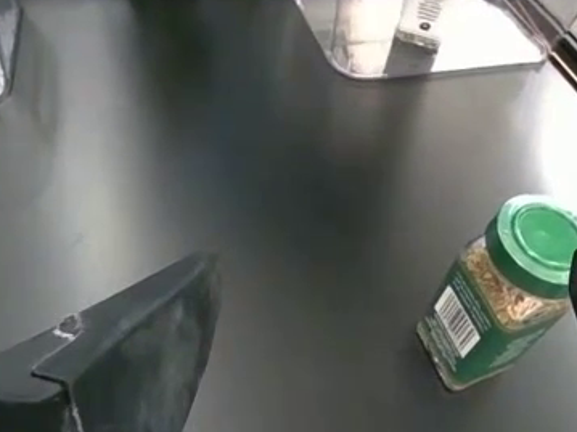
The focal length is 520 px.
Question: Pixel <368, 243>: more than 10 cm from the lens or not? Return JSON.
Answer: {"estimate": true}

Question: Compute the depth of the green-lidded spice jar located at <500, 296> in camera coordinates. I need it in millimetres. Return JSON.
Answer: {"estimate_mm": 206}

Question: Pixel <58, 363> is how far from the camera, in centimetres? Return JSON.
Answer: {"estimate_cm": 6.7}

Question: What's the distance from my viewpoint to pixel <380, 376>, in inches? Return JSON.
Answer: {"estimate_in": 10.7}

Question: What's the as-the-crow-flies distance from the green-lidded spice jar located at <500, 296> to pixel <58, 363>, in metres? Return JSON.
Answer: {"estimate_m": 0.180}

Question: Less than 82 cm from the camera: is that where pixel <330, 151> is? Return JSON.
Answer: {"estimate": true}

